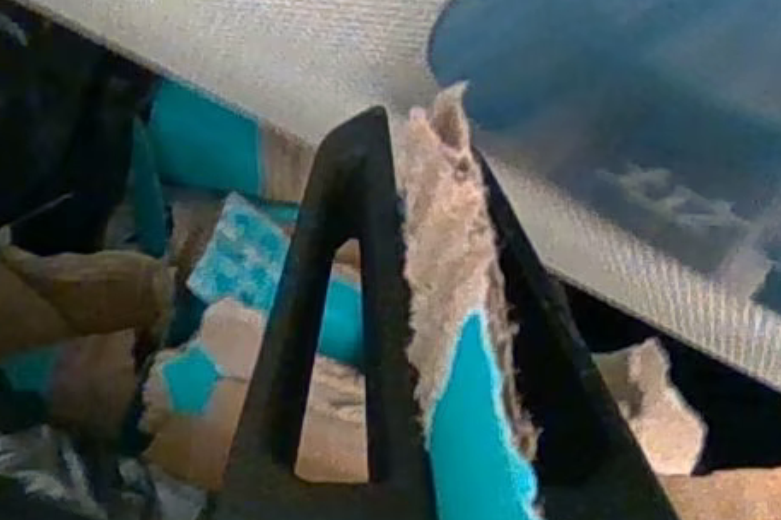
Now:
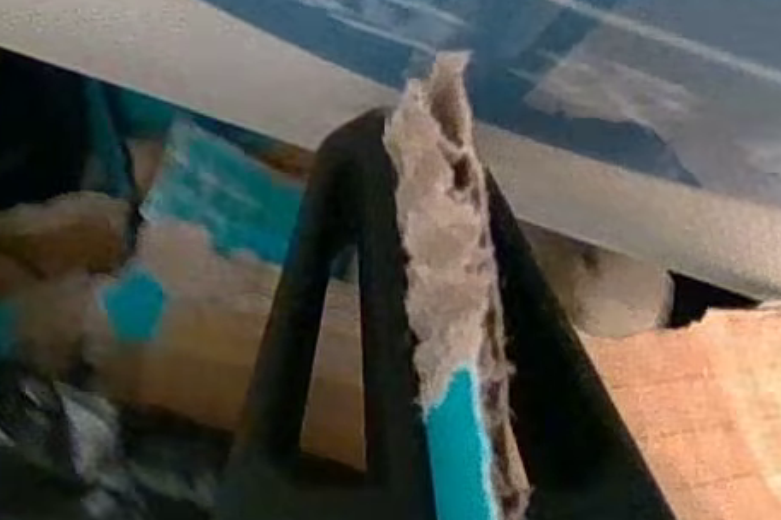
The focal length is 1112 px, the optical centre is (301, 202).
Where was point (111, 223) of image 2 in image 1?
[152, 283]
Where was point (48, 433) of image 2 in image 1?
[140, 514]
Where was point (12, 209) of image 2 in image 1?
[56, 256]
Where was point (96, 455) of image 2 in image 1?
out of view
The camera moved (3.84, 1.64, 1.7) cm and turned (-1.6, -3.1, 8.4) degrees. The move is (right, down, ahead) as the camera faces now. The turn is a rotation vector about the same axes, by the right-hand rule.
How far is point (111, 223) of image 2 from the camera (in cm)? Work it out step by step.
In image 1: (152, 283)
Lens distortion: small
Corrected for the turn = (152, 283) rotated by (1.6, 3.1, -8.4) degrees = (224, 268)
Shift in x = 224 - 111 = 113 px
Pixels from centre = 224 - 301 = -77 px
Depth = (focal length · move right - pixels from centre · move ahead) / shift = (1112 · 3.84 - (-77) · 1.7) / 113 = (4270.08 - (-130.9)) / 113 = 4400.98 / 113 = 38.9 cm
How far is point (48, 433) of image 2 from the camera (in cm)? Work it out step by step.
In image 1: (140, 514)
Lens distortion: small
Corrected for the turn = (140, 514) rotated by (1.6, 3.1, -8.4) degrees = (246, 495)
Shift in x = 246 - 48 = 198 px
Pixels from centre = 246 - 301 = -55 px
Depth = (focal length · move right - pixels from centre · move ahead) / shift = (1112 · 3.84 - (-55) · 1.7) / 198 = (4270.08 - (-93.5)) / 198 = 4363.58 / 198 = 22.0 cm
